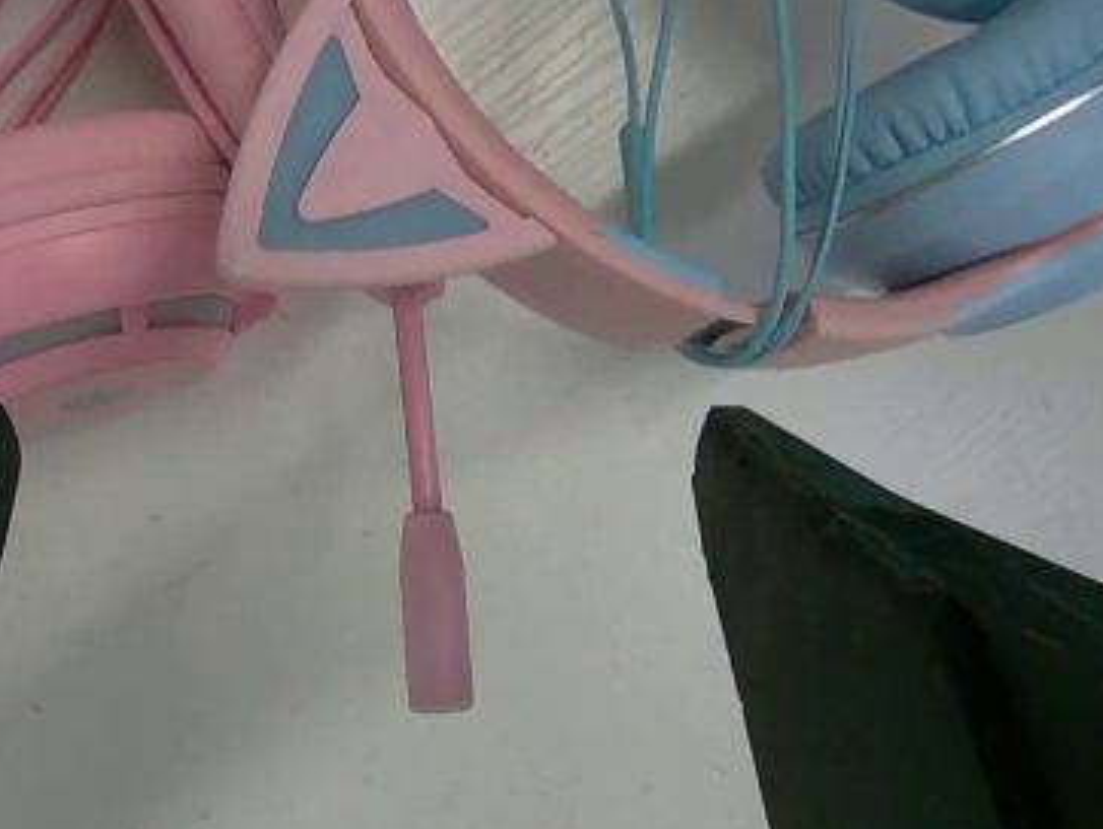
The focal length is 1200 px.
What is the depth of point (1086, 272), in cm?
21.0
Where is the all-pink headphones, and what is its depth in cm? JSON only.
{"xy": [31, 269], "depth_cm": 22.0}
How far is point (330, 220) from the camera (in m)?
0.170
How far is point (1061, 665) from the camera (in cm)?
6.7
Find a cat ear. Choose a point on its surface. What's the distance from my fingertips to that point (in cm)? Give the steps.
Where the fingertips would meet: at (348, 431), depth ≈ 14.9 cm
Cat ear: at (348, 193), depth ≈ 17.1 cm
Forward = object depth - fingertip depth = 17.1 - 14.9 = 2.2 cm
Right of the fingertips ≈ -0.1 cm
Down from the fingertips ≈ -3.2 cm
Total distance = √(forward² + right² + down²) = √(2.2² + (-0.1)² + (-3.2)²) = 3.9 cm
